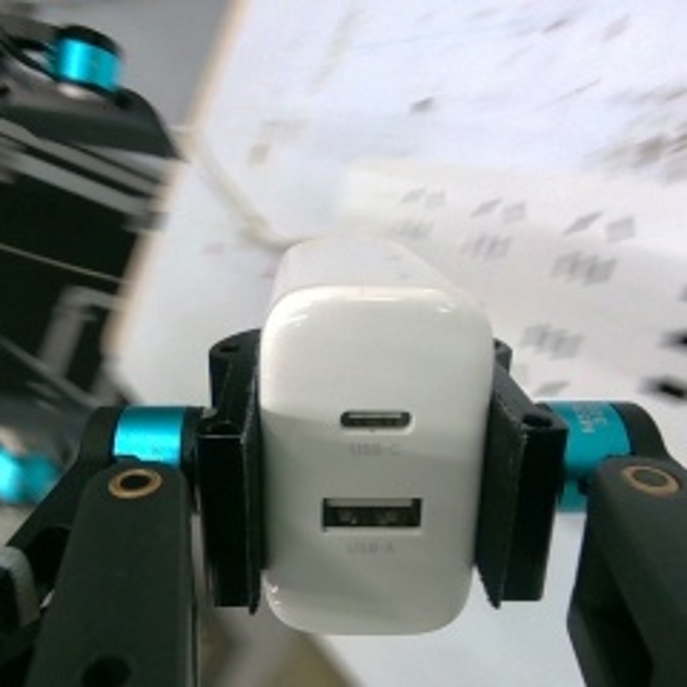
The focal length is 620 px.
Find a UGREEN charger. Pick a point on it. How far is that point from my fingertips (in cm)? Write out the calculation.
Where the fingertips would meet: pixel (337, 379), depth ≈ 11.2 cm
UGREEN charger: pixel (376, 339), depth ≈ 8.1 cm
Forward = object depth − fingertip depth = 8.1 − 11.2 = -3.1 cm
Right of the fingertips ≈ 0.3 cm
Down from the fingertips ≈ -0.7 cm
Total distance = √(forward² + right² + down²) = √((-3.1)² + 0.3² + (-0.7)²) = 3.2 cm
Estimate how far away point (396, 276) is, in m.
0.086
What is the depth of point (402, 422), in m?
0.083
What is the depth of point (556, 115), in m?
0.254
